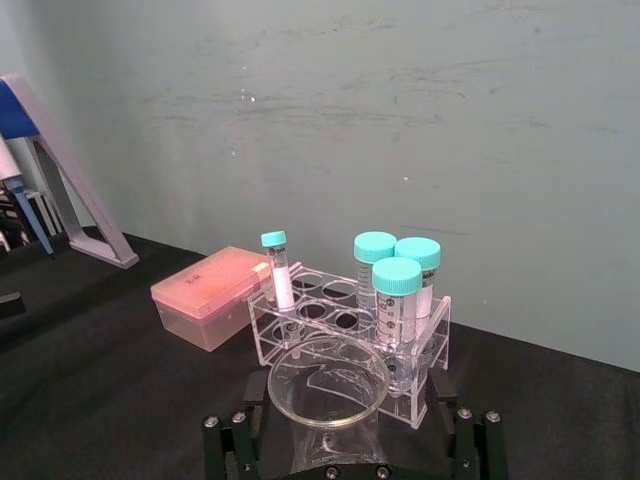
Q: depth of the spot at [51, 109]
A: 1.244 metres
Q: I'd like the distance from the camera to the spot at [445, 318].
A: 0.323 metres
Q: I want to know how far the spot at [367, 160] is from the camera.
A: 0.697 metres
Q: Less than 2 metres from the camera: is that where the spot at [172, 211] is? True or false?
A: True
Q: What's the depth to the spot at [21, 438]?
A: 0.323 metres
